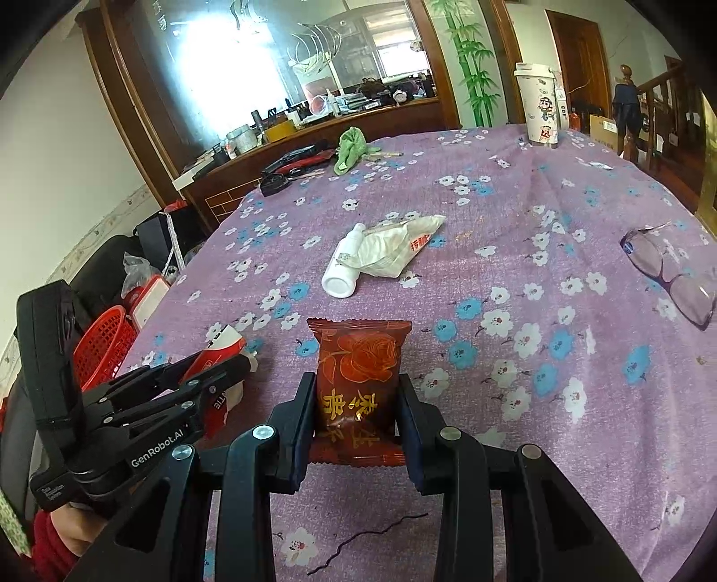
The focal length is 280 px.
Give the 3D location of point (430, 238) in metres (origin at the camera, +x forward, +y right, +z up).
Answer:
(0.274, 0.081, 0.074)

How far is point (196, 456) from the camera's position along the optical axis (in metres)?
0.07

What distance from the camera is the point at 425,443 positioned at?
0.242ft

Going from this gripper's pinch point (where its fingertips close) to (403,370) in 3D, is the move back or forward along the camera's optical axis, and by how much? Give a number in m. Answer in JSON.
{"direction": "forward", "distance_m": 0.051}

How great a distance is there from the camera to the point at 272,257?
0.35 metres

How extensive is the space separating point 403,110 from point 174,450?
2.969 ft

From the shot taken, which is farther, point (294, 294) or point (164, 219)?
point (164, 219)

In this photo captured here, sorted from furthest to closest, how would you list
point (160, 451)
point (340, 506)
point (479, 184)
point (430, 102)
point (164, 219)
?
point (164, 219), point (430, 102), point (479, 184), point (340, 506), point (160, 451)

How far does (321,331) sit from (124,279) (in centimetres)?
136.6

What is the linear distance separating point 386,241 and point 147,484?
0.705ft

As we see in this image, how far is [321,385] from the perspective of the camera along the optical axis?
0.11 meters

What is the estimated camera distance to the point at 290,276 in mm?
303

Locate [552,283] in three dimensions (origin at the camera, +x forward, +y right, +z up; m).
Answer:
(0.181, 0.162, 0.021)

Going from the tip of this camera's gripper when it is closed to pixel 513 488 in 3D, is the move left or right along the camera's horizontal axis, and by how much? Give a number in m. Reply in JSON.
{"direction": "right", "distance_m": 0.046}

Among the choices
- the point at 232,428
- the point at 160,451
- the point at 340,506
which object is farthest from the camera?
the point at 232,428

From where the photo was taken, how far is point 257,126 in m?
0.89

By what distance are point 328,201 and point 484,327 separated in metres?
0.34

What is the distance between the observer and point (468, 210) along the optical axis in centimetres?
29.5

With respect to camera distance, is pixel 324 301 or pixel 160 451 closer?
pixel 160 451

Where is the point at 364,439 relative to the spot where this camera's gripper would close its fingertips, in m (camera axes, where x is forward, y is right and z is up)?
(-0.033, 0.003, -0.013)

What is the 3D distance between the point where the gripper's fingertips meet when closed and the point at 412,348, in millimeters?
74

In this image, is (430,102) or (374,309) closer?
(374,309)

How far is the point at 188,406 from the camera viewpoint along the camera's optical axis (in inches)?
4.52

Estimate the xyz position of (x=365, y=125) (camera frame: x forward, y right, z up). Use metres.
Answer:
(0.717, 0.038, 0.571)

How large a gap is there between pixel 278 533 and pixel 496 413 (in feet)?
0.50

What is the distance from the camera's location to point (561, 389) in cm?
12.8
